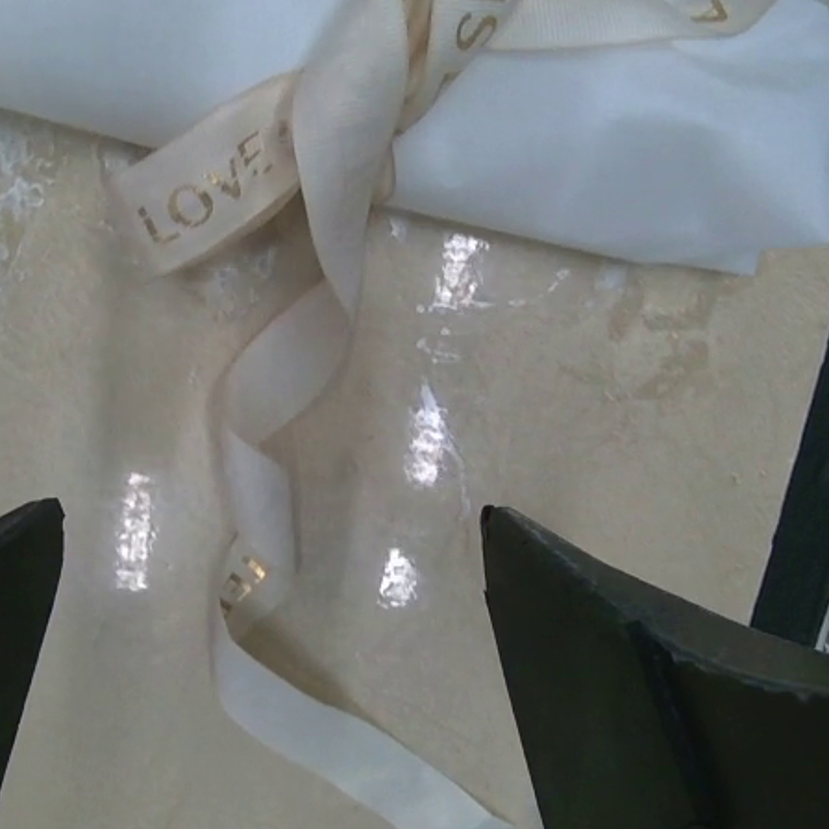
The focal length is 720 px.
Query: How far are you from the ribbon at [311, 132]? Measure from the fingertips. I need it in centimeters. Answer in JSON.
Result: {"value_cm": 7.8}
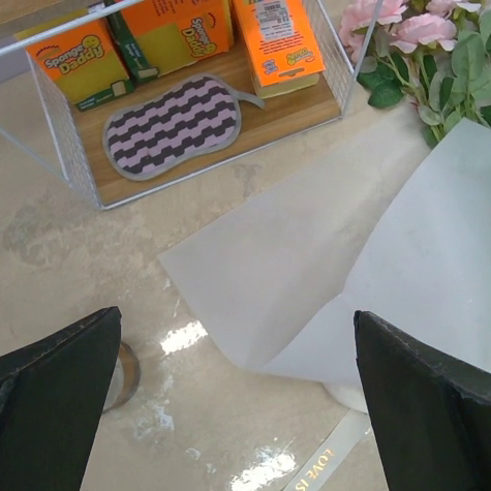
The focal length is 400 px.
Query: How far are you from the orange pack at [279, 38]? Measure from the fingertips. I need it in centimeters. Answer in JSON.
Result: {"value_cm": 37.4}
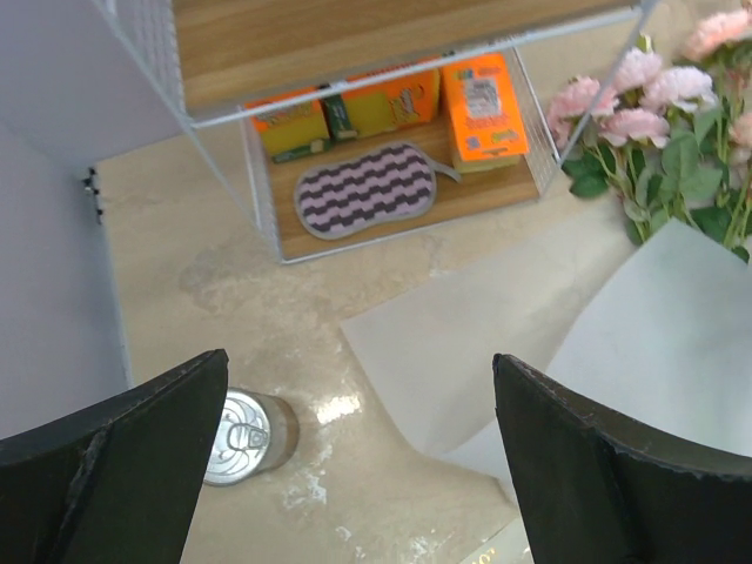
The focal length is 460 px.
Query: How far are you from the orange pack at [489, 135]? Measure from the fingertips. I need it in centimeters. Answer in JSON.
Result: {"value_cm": 39.0}
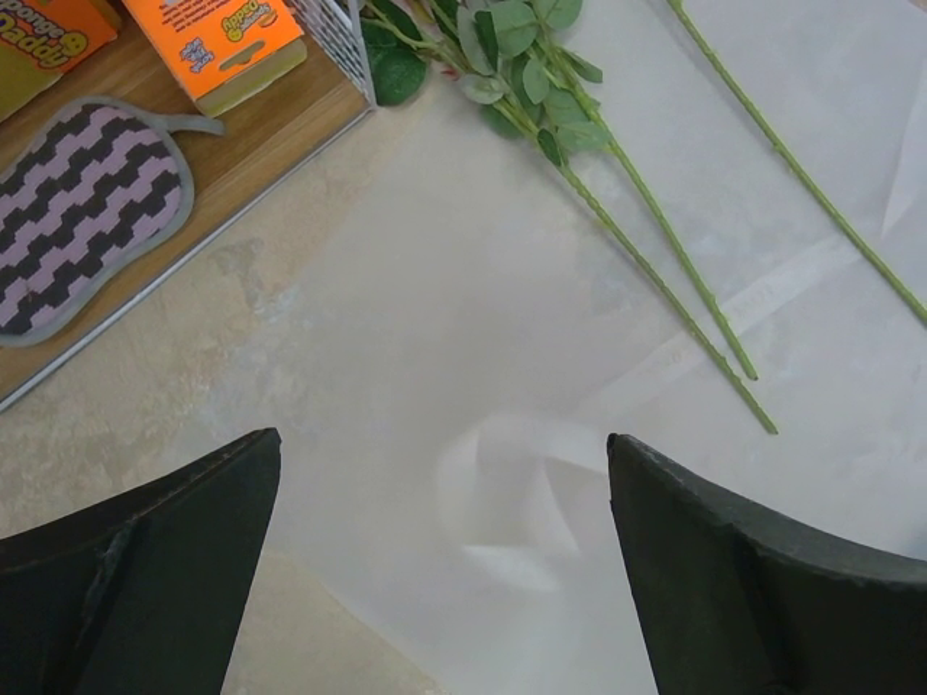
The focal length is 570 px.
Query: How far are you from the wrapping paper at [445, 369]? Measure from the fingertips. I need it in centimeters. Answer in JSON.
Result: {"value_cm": 21.1}
